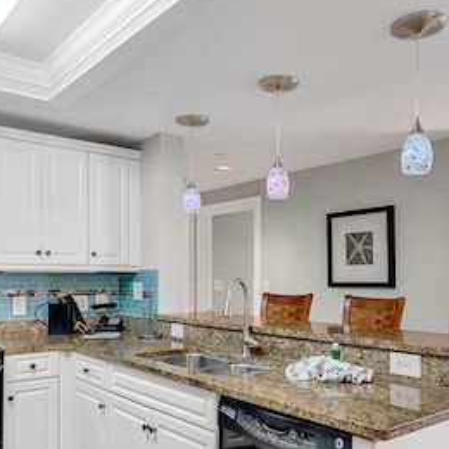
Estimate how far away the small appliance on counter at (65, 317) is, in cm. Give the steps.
Edge pixels: (67, 294), (67, 335)
True span ≈ 27.6 cm
Span in the image = 335 - 294 = 41 px
Focal length ≈ 520 px
Distance from the camera = focal length × true span / span in the image = 520 × 27.6 / 41 = 350.0 cm
